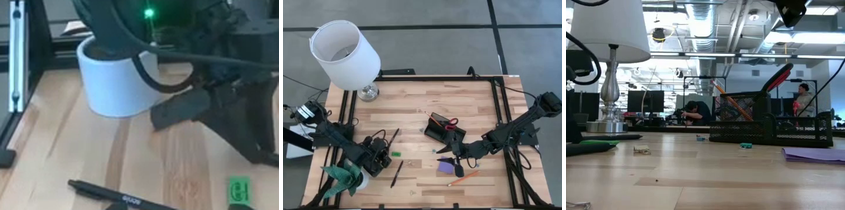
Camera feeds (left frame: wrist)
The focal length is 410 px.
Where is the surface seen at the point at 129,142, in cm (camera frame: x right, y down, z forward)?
(-1.1, 4.3, 46.8)

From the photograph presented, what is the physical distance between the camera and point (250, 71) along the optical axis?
1.165 ft

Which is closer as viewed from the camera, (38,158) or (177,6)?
(177,6)

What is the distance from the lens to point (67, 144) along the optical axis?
18.66 inches

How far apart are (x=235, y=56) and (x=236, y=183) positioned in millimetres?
122

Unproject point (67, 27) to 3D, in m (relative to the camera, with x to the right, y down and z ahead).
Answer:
(-0.121, -0.129, 0.709)

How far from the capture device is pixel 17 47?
56.1cm

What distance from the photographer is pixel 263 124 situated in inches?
16.10

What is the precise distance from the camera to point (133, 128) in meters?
0.49

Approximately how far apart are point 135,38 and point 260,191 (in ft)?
0.61

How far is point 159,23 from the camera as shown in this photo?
34.8 centimetres

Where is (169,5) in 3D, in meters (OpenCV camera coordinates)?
(0.025, -0.081, 0.350)

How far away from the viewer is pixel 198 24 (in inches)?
14.36

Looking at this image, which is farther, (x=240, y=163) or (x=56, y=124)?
(x=56, y=124)

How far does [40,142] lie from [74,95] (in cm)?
10.1

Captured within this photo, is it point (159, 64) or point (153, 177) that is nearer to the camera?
point (153, 177)

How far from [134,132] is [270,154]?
0.16 meters

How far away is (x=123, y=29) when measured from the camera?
0.34 m

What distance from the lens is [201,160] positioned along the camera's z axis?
0.43 m

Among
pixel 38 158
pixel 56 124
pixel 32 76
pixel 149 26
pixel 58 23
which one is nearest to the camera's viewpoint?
pixel 149 26

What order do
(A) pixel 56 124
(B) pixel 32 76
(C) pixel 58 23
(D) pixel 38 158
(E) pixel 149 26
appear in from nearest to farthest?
(E) pixel 149 26, (D) pixel 38 158, (A) pixel 56 124, (B) pixel 32 76, (C) pixel 58 23

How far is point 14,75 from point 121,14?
0.863 ft

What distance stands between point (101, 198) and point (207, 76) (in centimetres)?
15.3
